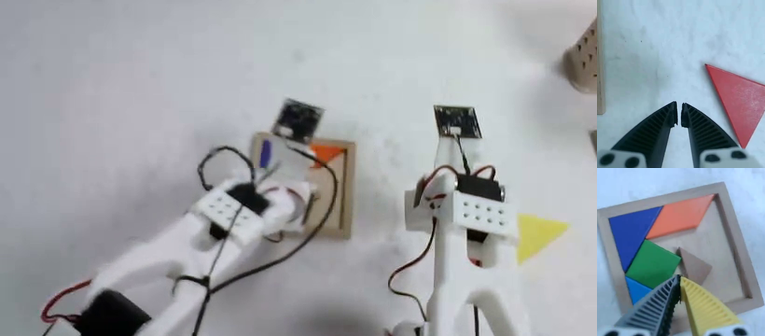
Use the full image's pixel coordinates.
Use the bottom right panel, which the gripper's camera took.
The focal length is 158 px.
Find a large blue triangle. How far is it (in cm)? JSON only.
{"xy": [630, 232], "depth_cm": 13.9}
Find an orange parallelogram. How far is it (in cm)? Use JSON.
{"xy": [680, 215], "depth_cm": 14.5}
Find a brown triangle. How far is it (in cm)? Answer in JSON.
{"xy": [694, 266], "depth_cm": 15.0}
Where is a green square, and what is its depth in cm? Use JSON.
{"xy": [652, 264], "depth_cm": 13.9}
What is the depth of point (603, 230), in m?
0.138
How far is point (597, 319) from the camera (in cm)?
13.9
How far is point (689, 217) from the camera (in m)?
0.146
